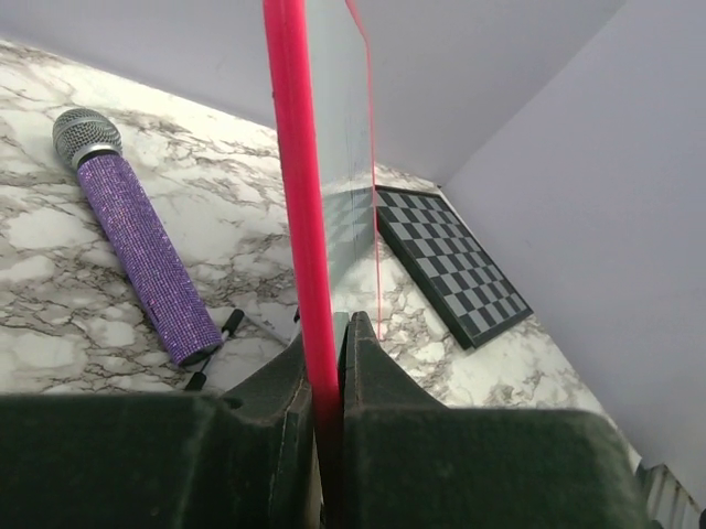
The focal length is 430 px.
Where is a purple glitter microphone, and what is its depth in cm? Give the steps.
Location: (86, 140)
Edge pixels: (114, 246), (159, 221)
Apparent size = sqrt((159 - 114)^2 + (246 - 221)^2) = 51 px
True size: about 3.7 cm
Depth = focal length * true size / apparent size = 430 * 3.7 / 51 = 31.2 cm
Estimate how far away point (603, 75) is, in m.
0.875
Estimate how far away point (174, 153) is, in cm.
47.6
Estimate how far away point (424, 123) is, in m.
0.864
